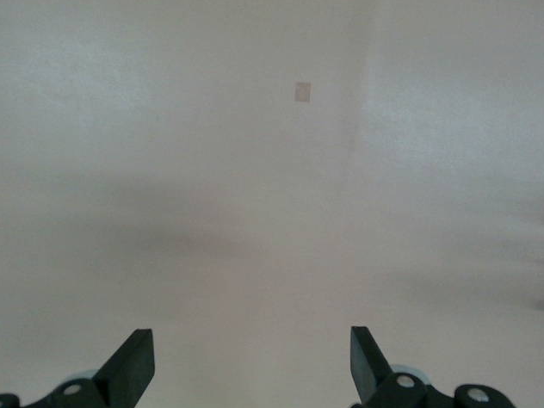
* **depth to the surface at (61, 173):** 21.9 inches.
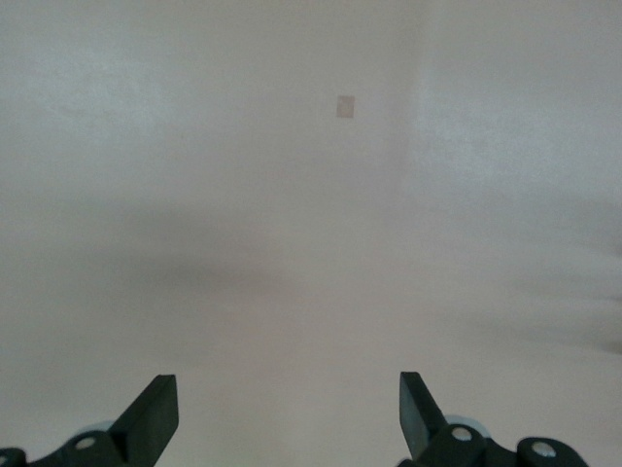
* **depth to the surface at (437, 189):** 21.2 inches.
